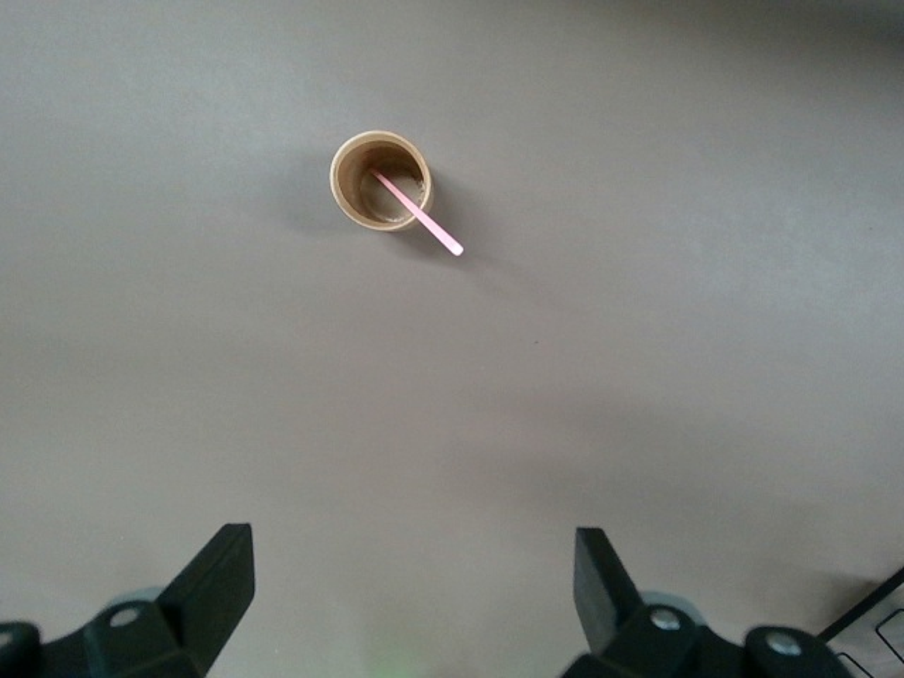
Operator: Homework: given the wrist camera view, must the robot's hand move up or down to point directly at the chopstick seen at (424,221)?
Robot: Go up to aim at the chopstick seen at (424,221).
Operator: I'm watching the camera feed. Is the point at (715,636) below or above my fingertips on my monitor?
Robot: The point at (715,636) appears below the fingertips in the picture.
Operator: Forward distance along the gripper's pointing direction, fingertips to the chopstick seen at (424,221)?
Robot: I'd say 0.276m.
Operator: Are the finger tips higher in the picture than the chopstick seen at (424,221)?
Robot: No.
